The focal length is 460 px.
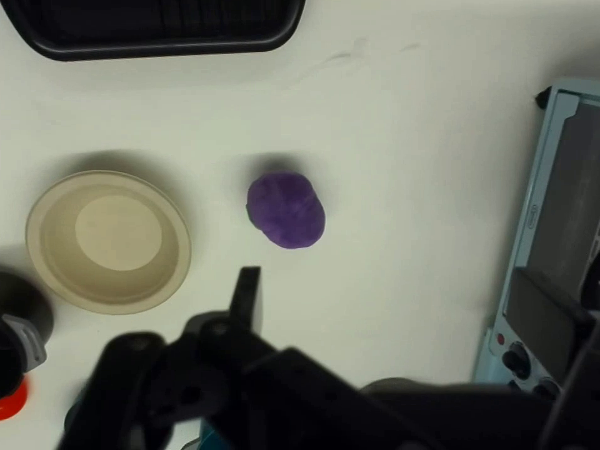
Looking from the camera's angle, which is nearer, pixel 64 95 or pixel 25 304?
pixel 64 95

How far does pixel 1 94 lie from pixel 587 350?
0.487 metres

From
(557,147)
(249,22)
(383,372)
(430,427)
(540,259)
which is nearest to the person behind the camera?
(430,427)

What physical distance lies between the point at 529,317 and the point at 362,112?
34.8cm

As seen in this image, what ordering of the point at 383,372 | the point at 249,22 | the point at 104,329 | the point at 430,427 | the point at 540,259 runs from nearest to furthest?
1. the point at 430,427
2. the point at 249,22
3. the point at 540,259
4. the point at 104,329
5. the point at 383,372

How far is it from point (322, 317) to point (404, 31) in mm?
326

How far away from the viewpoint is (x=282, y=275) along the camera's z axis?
1.729ft

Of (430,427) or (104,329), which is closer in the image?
(430,427)

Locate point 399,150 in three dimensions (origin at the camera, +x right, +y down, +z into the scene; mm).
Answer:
(104, -78, 483)

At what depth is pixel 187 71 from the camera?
429 mm

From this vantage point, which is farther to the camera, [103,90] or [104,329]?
[104,329]

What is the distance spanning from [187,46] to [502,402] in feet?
1.290

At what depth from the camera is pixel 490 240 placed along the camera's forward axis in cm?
53.8

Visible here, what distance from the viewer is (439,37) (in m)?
0.443

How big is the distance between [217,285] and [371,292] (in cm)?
18.2

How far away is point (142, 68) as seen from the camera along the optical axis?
0.424 metres

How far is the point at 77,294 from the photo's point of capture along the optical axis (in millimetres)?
468

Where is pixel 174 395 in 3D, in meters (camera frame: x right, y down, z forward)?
(-0.031, 0.042, 0.112)

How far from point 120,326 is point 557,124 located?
20.00 inches

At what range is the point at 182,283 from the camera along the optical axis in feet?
1.692

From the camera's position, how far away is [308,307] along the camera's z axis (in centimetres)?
54.7

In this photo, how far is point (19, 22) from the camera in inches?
14.87

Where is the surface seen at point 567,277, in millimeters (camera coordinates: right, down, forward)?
(248, 49, 430)
